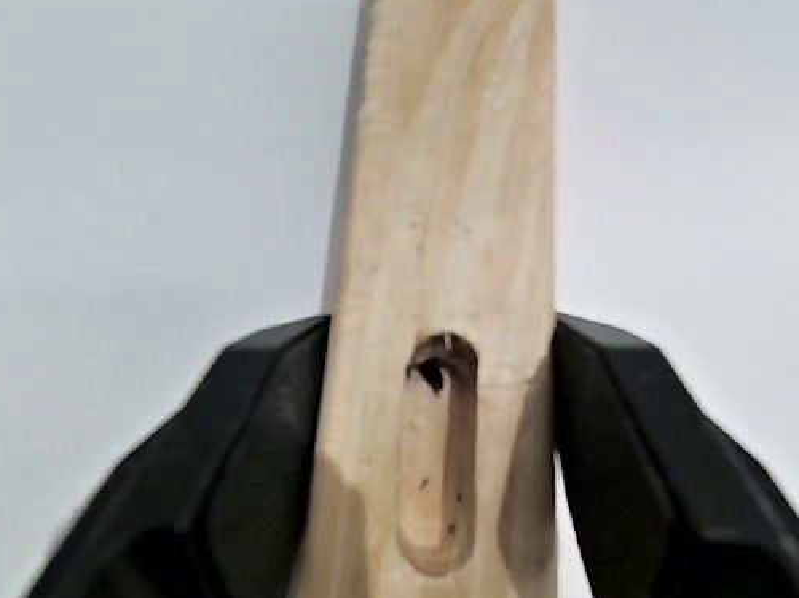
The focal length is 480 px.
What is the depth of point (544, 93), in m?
0.098
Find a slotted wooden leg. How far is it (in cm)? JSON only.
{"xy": [428, 552], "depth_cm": 7.7}
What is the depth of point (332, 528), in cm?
7.3
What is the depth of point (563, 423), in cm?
8.1
